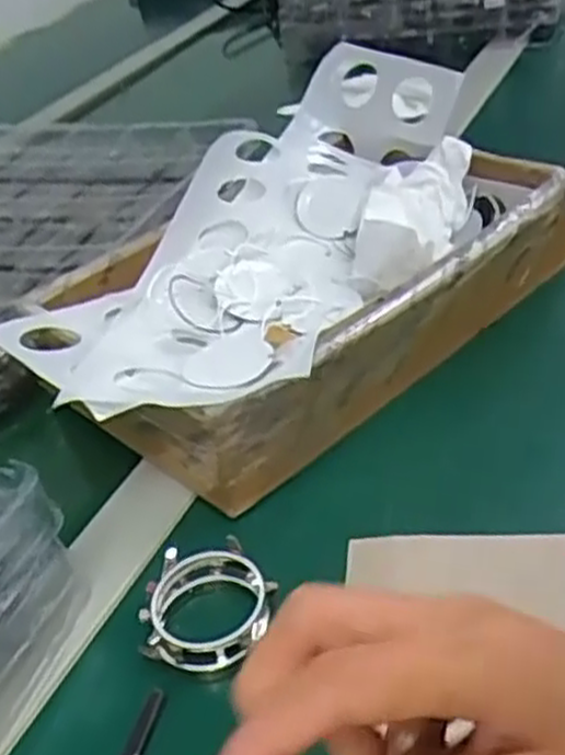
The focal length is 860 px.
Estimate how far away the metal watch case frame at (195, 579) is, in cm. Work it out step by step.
Opposite edges: (137, 614), (271, 614)
Physical size: about 5.3 cm
Apparent size = 271 - 137 = 134 px
Depth = focal length * physical size / apparent size = 860 * 5.3 / 134 = 34.0 cm
